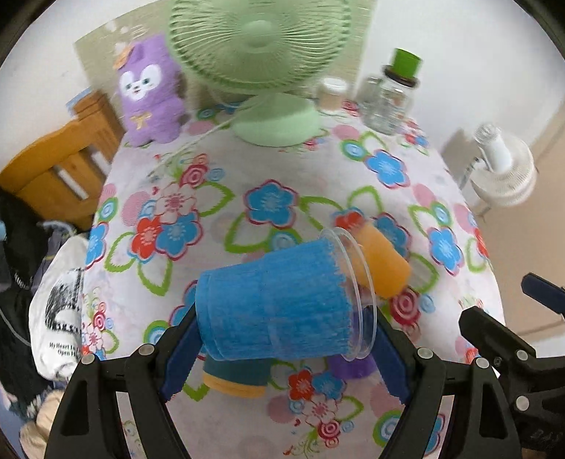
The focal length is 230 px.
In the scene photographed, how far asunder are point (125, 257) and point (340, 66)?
0.556 meters

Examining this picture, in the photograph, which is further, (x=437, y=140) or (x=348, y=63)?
(x=437, y=140)

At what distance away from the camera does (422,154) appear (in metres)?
0.397

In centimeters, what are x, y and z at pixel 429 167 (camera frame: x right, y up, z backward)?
(30.1, 13.4, -38.1)

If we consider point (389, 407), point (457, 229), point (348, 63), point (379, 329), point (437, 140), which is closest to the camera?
point (379, 329)

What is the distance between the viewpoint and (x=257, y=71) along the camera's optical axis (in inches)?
8.64

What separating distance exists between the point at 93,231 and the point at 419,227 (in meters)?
0.553

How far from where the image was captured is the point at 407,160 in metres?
0.382

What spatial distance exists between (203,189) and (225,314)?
10.88 inches

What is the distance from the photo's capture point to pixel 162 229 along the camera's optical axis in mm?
298

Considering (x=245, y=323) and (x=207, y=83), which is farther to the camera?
(x=207, y=83)

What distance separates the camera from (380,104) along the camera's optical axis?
0.362 m

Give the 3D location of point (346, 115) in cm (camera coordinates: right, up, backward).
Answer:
(13.8, 25.2, -43.7)

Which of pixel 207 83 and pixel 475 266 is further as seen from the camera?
pixel 475 266

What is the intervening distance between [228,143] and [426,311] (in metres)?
0.421

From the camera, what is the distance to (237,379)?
167 mm

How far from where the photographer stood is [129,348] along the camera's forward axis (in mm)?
216

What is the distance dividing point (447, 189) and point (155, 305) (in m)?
0.539

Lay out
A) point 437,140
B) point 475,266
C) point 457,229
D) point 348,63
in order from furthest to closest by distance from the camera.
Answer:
point 437,140 > point 348,63 > point 457,229 > point 475,266

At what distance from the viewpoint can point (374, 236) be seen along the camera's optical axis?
0.740 ft

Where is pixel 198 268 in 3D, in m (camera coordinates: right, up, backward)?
(-0.110, -0.049, -0.274)

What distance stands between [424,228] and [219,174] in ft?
1.128

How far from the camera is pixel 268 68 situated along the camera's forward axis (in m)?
0.215
